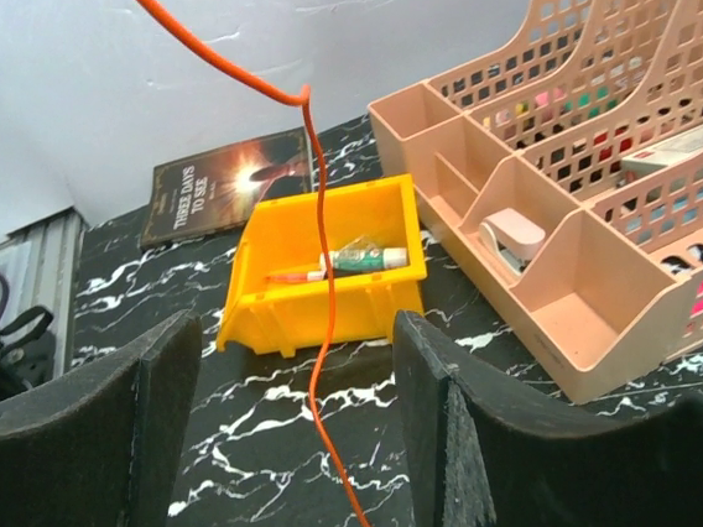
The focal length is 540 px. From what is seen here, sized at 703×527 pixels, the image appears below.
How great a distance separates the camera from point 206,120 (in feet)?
2.226

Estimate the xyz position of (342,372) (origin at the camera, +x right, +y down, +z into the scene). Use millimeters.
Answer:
(-8, 87, 429)

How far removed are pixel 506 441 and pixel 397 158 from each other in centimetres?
46.6

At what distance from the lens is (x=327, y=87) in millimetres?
703

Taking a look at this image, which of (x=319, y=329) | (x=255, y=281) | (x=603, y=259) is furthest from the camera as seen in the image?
(x=255, y=281)

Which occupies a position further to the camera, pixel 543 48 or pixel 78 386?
pixel 543 48

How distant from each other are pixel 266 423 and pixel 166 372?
1.040 ft

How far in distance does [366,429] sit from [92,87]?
0.506 m

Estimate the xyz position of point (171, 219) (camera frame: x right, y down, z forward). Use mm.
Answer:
(-212, -52, 619)

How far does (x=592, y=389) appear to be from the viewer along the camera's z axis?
1.178 feet

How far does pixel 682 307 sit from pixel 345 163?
1.284 feet

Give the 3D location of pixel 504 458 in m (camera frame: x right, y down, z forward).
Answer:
(0.018, 0.023, 0.063)

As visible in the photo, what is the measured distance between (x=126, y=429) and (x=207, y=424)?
0.357m

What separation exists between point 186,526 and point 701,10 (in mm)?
533

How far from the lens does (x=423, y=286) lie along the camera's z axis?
0.474 m

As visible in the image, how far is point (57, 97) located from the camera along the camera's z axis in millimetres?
604

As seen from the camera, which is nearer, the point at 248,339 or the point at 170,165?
the point at 248,339

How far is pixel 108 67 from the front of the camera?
0.603 m

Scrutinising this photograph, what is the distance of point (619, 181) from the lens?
49.4 centimetres

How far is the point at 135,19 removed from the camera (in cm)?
58.1

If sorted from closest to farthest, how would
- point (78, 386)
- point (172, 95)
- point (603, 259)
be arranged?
point (78, 386) < point (603, 259) < point (172, 95)

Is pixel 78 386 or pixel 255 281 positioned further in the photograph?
pixel 255 281

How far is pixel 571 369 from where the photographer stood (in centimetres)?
35.1
